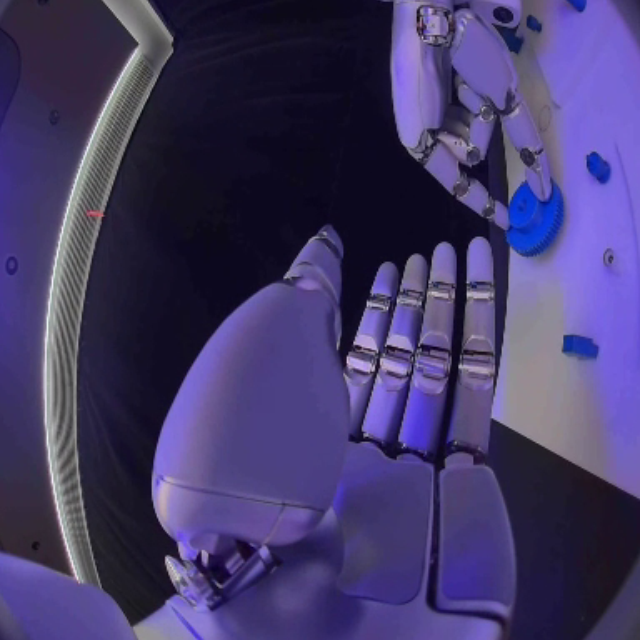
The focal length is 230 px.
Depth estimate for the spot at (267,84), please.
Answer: 70.0cm from the camera.
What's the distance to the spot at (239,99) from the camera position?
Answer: About 72.0cm from the camera.
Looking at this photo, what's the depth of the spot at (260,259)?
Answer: 65.3cm, roughly.
